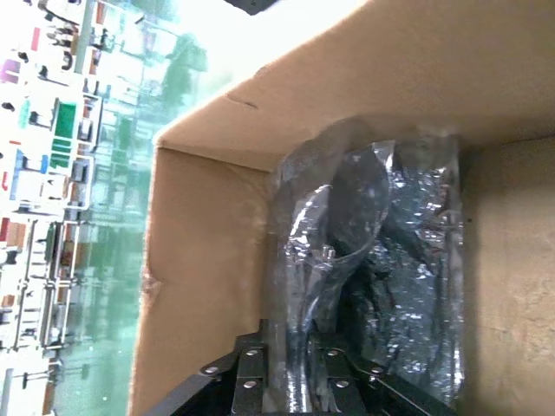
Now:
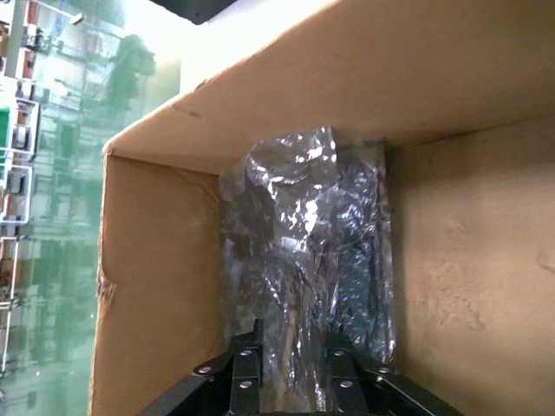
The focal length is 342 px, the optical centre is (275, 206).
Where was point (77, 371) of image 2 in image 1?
[125, 350]
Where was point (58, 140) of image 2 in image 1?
[117, 133]
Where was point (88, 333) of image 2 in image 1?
[136, 315]
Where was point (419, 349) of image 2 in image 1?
[496, 388]
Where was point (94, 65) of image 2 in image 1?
[152, 62]
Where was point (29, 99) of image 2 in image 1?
[94, 94]
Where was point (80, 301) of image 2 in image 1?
[130, 285]
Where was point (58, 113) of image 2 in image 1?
[118, 108]
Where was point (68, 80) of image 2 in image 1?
[128, 76]
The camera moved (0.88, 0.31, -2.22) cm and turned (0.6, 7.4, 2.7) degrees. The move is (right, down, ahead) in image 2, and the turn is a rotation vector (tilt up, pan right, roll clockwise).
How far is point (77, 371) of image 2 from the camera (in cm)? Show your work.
Match in image 1: (125, 350)
Lens distortion: small
Corrected for the turn = (125, 350) rotated by (-0.6, -7.4, -2.7) degrees = (76, 373)
Parallax in y = 373 - 371 = 2 px, too small to triangulate
Estimated depth ≈ 294.6 cm
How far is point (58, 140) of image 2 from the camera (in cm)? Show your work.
Match in image 1: (117, 133)
Lens distortion: small
Corrected for the turn = (117, 133) rotated by (-0.6, -7.4, -2.7) degrees = (57, 141)
Parallax in x = 57 - 58 = -1 px, too small to triangulate
Estimated depth ≈ 418.2 cm
